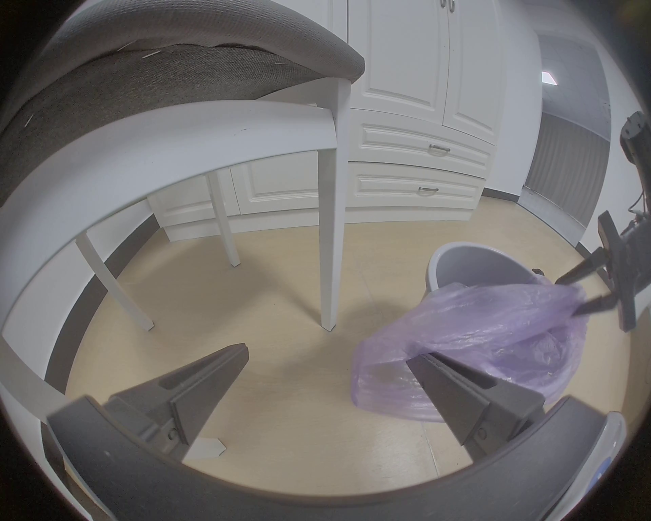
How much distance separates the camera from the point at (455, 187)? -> around 0.682 meters
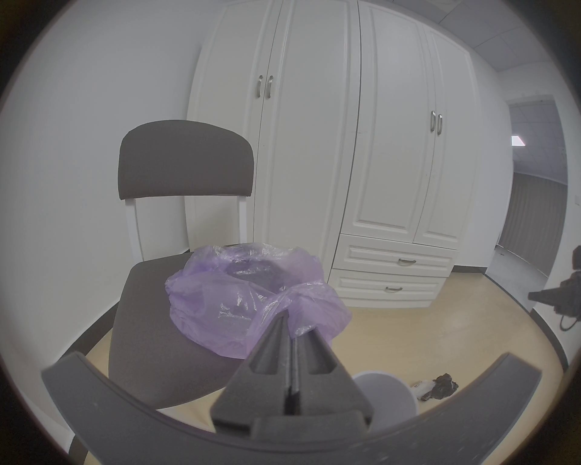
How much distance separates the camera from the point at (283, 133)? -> around 0.579 meters
